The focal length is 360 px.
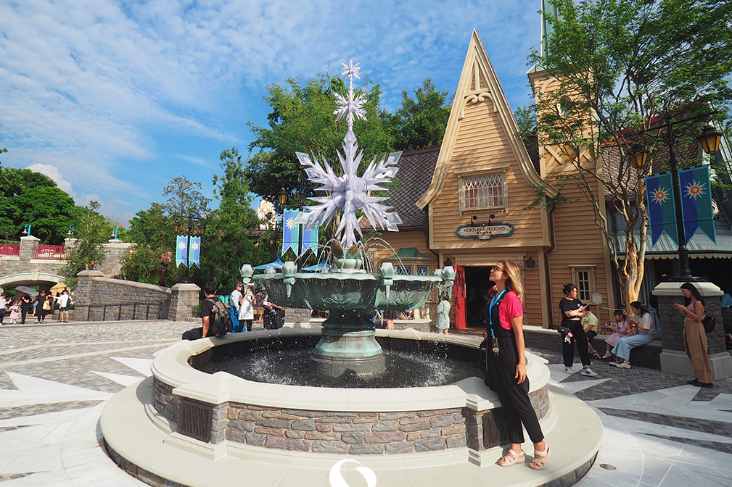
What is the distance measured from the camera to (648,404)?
247 inches

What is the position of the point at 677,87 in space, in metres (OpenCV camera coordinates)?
(10.15, -5.11, 12.02)

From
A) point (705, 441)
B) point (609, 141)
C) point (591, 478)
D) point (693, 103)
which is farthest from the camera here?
point (609, 141)

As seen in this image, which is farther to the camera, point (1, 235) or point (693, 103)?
point (1, 235)

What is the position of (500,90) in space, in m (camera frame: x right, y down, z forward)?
(6.33, -7.24, 17.05)

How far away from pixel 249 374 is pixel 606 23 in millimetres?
15422

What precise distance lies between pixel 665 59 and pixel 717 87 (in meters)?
1.76

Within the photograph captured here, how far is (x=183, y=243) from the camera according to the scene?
1699cm

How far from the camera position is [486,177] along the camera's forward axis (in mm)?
16939

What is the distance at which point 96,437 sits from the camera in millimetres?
4424

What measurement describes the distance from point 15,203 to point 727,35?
205 ft

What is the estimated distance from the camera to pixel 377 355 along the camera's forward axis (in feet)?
20.3

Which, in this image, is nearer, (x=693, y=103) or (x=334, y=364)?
(x=334, y=364)

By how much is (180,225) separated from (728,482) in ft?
72.7

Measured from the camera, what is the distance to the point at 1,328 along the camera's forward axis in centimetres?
1398

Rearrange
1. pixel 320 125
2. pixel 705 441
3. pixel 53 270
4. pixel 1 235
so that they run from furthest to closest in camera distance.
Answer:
pixel 1 235
pixel 53 270
pixel 320 125
pixel 705 441

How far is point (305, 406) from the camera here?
347 centimetres

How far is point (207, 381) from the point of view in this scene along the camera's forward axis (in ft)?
12.7

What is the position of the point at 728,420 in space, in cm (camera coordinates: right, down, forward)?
(545, 268, 556)

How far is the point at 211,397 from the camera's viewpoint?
141 inches

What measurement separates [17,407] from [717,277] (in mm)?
22136

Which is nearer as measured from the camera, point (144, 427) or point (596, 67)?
point (144, 427)

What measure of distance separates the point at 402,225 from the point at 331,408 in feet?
52.6
